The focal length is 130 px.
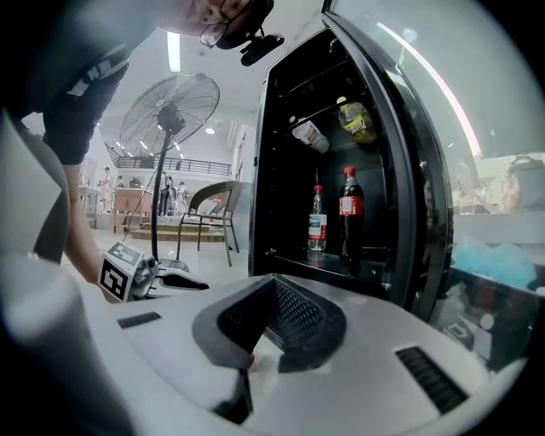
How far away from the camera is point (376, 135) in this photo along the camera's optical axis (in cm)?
35.9

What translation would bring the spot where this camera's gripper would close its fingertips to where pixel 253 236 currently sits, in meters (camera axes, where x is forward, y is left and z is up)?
(0.253, 0.054, -0.012)

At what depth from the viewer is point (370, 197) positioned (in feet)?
1.33

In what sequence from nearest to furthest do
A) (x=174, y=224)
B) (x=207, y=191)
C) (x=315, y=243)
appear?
(x=315, y=243) → (x=207, y=191) → (x=174, y=224)

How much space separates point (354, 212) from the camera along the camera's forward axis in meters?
0.28

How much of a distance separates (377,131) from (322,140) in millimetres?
225

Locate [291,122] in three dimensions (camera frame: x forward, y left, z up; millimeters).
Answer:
(408, -62, 334)

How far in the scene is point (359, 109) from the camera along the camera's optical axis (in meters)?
0.29

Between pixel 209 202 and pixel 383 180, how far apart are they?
239.0cm

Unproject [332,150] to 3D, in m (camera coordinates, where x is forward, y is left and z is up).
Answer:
(0.518, -0.263, 0.288)

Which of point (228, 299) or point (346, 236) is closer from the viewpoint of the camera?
point (228, 299)

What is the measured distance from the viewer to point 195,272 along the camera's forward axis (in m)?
0.72

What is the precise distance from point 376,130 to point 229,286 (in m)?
0.60

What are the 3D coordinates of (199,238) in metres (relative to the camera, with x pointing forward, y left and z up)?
(1.491, 0.962, -0.324)

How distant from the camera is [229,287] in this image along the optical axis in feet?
0.29

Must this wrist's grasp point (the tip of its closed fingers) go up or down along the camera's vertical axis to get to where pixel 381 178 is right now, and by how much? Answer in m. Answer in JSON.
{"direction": "up", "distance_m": 0.181}

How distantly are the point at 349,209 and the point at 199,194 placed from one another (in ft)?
3.19

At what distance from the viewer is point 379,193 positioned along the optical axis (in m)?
0.38

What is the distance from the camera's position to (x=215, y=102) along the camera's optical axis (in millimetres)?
2408

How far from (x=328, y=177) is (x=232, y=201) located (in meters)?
0.84

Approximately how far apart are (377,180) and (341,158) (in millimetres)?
178

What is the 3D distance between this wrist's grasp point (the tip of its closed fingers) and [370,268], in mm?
261

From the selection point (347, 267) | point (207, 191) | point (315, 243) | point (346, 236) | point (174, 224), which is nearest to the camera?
point (347, 267)

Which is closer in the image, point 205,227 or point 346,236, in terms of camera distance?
point 346,236

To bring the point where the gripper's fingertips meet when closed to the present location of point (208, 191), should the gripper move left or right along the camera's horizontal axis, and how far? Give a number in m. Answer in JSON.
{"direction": "left", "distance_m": 0.500}

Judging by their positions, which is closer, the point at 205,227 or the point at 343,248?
the point at 343,248

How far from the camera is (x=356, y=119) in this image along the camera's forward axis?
1.024ft
